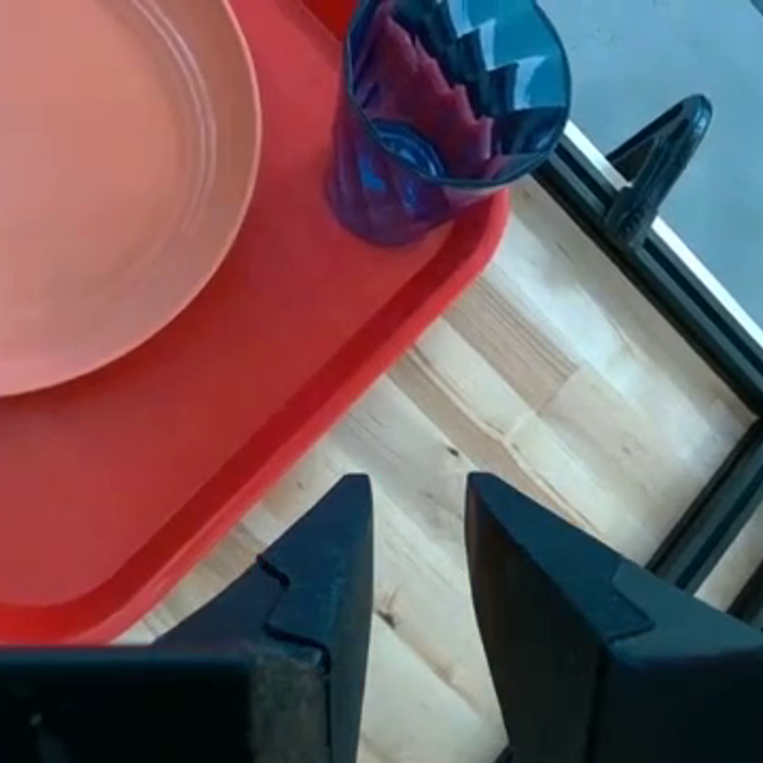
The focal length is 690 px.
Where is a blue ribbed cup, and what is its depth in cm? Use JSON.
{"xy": [454, 102], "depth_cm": 30.6}
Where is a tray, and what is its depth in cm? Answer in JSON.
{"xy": [15, 516], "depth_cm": 30.9}
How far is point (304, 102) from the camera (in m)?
0.359
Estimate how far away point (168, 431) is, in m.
0.327
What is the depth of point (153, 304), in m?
0.305
